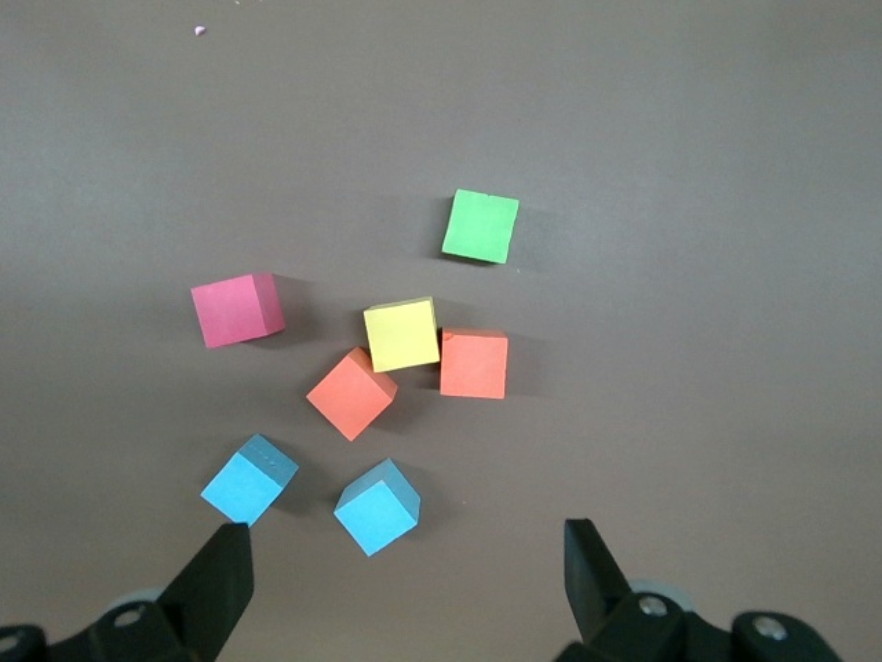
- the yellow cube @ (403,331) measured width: 6.5 cm
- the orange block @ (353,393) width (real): 6.5 cm
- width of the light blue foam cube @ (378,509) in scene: 7.8 cm
